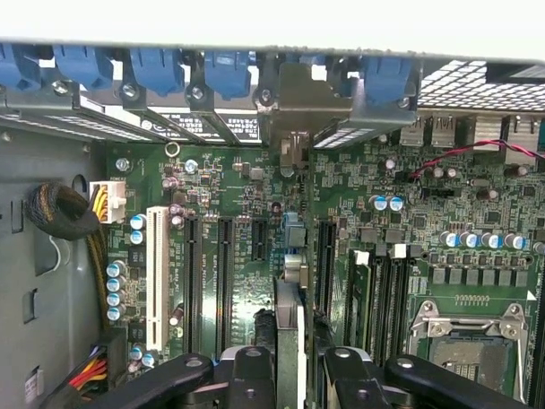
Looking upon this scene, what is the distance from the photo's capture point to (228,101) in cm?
10.5

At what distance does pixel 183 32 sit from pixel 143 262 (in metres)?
0.176

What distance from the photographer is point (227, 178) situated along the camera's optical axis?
0.215 metres

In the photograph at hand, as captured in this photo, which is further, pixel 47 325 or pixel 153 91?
pixel 47 325

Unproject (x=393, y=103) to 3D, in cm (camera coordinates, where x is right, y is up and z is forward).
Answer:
(3.6, 3.0, 10.5)

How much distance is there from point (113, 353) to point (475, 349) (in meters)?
0.224

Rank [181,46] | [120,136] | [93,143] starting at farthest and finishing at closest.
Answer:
[93,143], [120,136], [181,46]

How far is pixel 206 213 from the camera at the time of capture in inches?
8.51

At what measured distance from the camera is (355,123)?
0.362 feet

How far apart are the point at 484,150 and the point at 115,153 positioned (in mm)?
210

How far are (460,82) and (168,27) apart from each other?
114mm

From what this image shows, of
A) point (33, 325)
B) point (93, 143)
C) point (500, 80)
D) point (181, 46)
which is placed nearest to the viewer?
point (181, 46)

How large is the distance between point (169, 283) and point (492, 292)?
8.01 inches

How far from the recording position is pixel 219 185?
215mm

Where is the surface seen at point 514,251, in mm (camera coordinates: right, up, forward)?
(152, -30, 220)

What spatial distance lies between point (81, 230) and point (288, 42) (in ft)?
0.466

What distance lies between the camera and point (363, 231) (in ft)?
0.709

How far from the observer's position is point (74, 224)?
161 millimetres

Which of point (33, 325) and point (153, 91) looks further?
point (33, 325)

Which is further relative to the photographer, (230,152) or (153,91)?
(230,152)

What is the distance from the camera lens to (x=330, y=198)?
217mm

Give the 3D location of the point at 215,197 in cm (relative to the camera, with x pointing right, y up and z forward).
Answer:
(-3.5, 0.4, 21.6)

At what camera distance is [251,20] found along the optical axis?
2.49 inches
